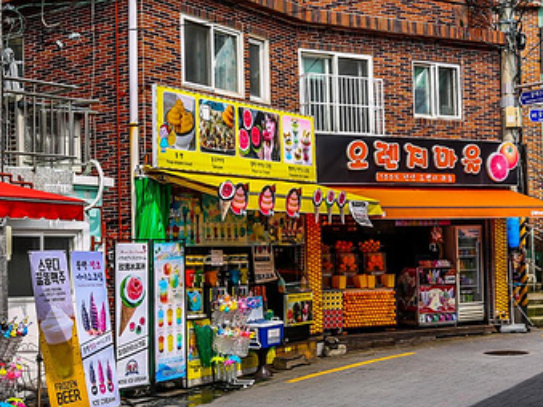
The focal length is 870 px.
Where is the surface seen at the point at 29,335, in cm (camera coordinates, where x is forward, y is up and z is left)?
(1311, -202, 370)

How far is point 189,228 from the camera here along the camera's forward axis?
15.1 meters

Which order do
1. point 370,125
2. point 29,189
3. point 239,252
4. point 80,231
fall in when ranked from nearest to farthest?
point 29,189 < point 80,231 < point 239,252 < point 370,125

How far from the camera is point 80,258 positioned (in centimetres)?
1186

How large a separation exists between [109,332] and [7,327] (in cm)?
174

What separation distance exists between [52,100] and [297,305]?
6.35 metres

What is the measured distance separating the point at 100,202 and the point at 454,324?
33.1ft

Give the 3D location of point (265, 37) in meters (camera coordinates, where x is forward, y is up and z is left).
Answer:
(17.50, 3.30, 0.14)

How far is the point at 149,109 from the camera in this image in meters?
14.5

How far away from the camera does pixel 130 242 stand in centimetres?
1365

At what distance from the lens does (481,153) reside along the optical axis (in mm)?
20961

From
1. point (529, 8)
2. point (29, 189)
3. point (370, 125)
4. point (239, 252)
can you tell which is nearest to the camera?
point (29, 189)

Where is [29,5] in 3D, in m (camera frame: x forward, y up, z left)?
(16.40, 3.74, 4.58)

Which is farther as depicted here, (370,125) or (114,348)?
(370,125)

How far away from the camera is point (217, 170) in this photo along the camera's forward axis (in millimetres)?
15422

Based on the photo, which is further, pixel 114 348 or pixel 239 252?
pixel 239 252

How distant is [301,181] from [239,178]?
2078mm

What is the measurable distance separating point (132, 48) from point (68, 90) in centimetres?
164

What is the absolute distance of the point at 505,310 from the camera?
21092mm

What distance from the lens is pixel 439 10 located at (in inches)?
818

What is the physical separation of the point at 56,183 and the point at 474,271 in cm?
1161

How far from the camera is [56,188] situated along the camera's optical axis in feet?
42.8
